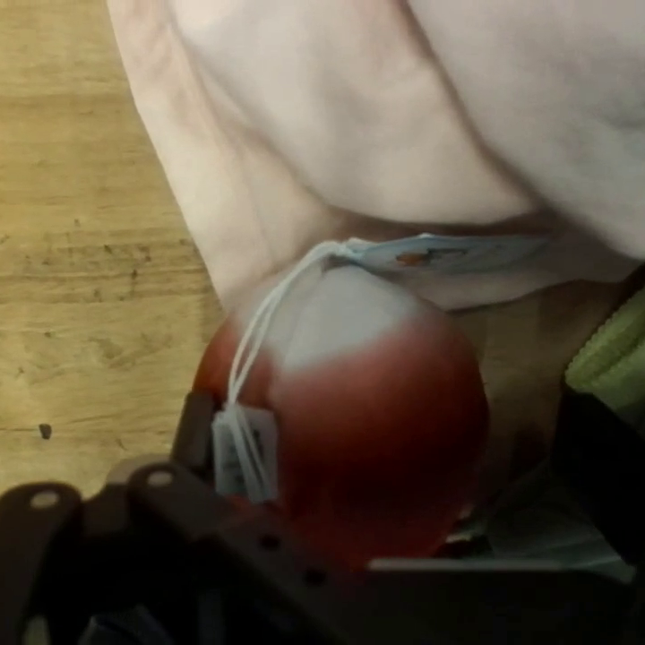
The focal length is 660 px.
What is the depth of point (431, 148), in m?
0.138
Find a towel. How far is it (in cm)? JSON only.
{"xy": [611, 126], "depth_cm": 11.3}
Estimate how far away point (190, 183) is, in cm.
17.6
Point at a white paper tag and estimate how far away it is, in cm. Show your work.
Pixel: (440, 253)
Edges: (356, 252), (532, 254)
Size in pixels = sqrt((532 - 356)^2 + (254 - 252)^2) = 176 px
Real size ≈ 4.6 cm
Depth = focal length * real size / size in pixels = 660 * 4.6 / 176 = 17.2 cm
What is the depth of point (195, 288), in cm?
21.6
